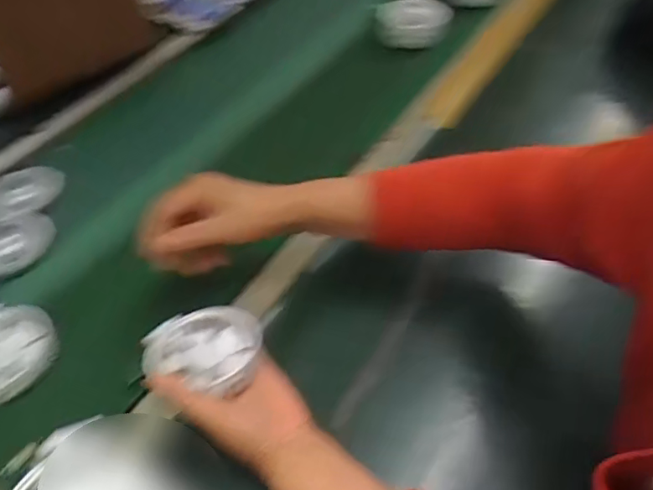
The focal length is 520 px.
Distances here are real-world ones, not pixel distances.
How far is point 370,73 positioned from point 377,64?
2.7 centimetres

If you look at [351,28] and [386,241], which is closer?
[386,241]

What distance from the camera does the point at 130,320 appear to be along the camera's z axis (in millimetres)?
657

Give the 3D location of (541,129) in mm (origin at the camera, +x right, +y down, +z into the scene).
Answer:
(315, -167, 810)

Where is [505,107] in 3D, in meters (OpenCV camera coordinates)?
(0.256, -0.195, 0.794)

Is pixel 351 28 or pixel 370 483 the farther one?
pixel 351 28

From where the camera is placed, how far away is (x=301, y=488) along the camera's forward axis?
0.377 meters

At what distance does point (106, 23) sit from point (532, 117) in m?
0.665

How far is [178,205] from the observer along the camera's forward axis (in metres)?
0.453

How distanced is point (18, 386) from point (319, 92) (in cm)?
72.3

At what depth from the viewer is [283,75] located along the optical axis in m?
0.971

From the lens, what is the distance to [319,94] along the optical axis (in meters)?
0.999

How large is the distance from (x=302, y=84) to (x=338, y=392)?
0.569 meters

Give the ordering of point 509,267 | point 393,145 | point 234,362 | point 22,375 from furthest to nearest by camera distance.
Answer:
point 393,145 > point 509,267 > point 22,375 > point 234,362

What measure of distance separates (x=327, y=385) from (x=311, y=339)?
0.068 metres

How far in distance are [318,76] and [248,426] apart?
0.711 m

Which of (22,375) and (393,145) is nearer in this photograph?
(22,375)

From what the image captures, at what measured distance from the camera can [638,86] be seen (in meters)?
0.763

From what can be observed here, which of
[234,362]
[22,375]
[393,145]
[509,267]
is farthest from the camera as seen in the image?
[393,145]

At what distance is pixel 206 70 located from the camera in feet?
3.116

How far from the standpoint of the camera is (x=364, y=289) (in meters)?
0.641

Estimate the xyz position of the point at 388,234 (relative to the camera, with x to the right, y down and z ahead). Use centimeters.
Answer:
(5.4, -0.8, 47.4)

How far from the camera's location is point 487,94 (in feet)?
2.595
